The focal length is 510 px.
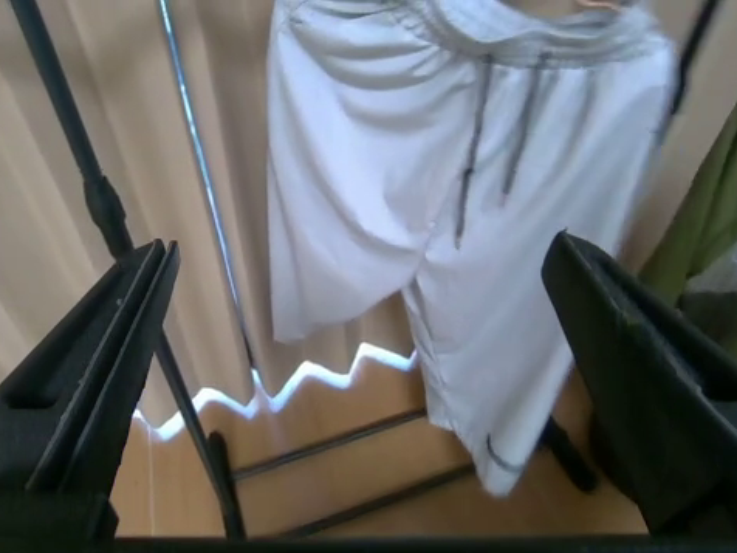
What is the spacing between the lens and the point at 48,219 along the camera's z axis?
2.348 feet

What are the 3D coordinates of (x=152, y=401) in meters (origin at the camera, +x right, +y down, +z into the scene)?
(-0.487, 0.282, 1.088)

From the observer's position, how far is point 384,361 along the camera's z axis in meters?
1.309

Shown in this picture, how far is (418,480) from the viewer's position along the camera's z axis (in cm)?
109.8

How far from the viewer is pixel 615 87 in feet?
1.391

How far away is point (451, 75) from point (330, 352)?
2.688 feet

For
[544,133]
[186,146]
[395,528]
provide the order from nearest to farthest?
[544,133], [186,146], [395,528]

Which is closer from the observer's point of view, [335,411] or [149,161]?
[149,161]

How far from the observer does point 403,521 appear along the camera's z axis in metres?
1.040

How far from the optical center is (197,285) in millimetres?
906

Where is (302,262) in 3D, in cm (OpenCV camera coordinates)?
(-9.8, -2.0, 72.7)

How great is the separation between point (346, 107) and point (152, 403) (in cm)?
84.7

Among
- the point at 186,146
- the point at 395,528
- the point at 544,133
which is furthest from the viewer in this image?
the point at 395,528

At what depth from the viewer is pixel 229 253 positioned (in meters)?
0.853

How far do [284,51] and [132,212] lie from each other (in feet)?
1.310

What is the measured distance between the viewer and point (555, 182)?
513 mm

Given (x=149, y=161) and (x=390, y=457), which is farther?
(x=390, y=457)

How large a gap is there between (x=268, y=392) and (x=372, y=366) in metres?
0.277

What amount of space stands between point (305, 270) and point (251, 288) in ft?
0.761

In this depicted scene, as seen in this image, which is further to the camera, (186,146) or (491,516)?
(491,516)

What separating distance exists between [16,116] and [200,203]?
266mm

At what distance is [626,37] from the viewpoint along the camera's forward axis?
40.3cm

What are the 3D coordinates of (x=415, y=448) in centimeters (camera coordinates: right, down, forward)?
(10.2, 39.0, 115.5)
